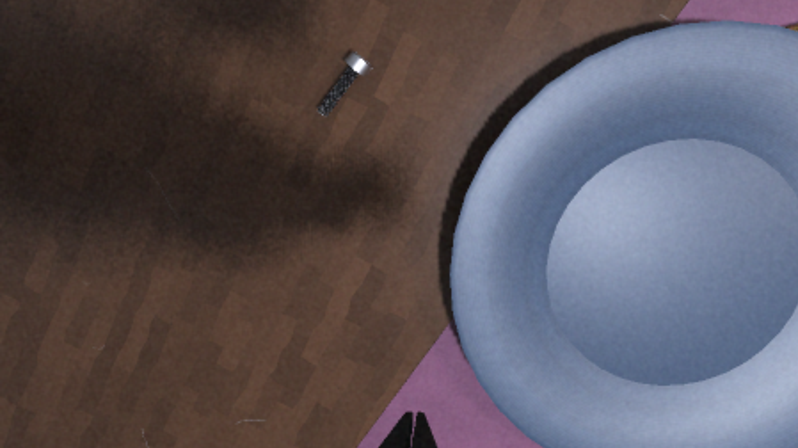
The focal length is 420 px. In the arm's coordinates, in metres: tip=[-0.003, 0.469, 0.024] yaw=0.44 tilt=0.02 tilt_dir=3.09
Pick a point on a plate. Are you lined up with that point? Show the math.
Plate: at (690, 253)
Where the gripper would land: (443, 264)
Error right in the picture ≈ 0.121 m
Error up in the picture ≈ 0.010 m
Picture right, in the arm's axes = (cos(yaw), sin(yaw)) = (cos(0.44), sin(0.44)) = (0.905, 0.426)
Picture up, in the arm's axes = (-sin(yaw), cos(yaw)) = (-0.426, 0.905)
Move = error right · picture right + error up · picture up = 0.121 · (0.905, 0.426) + 0.010 · (-0.426, 0.905) = (0.105, 0.061) m
New position = tip + move = (-0.003, 0.469) + (0.105, 0.061) = (0.102, 0.530) m
Distance to move = √(0.105² + 0.061²) = 0.121 m
Lined up (within 0.02 m)? 0.121 ≥ 0.02, so no
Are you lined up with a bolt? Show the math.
Bolt: at (345, 82)
Where the gripper would land: (443, 264)
Error right in the picture ≈ -0.045 m
Error up in the picture ≈ 0.088 m
Picture right, in the arm's axes = (cos(yaw), sin(yaw)) = (cos(0.44), sin(0.44)) = (0.905, 0.426)
Picture up, in the arm's axes = (-sin(yaw), cos(yaw)) = (-0.426, 0.905)
Move = error right · picture right + error up · picture up = -0.045 · (0.905, 0.426) + 0.088 · (-0.426, 0.905) = (-0.078, 0.060) m
New position = tip + move = (-0.003, 0.469) + (-0.078, 0.060) = (-0.081, 0.529) m
Distance to move = √((-0.078)² + 0.060²) = 0.098 m
Lined up (within 0.02 m)? 0.098 ≥ 0.02, so no
